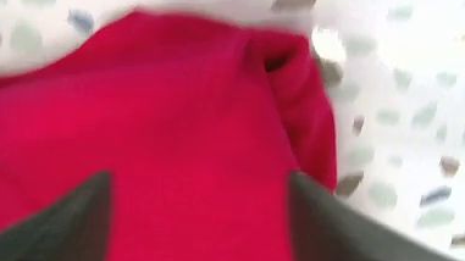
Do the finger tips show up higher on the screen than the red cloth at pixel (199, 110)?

No.

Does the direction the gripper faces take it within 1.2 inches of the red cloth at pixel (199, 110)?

No.

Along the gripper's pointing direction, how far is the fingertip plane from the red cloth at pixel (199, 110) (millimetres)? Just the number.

66

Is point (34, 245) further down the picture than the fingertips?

Yes.

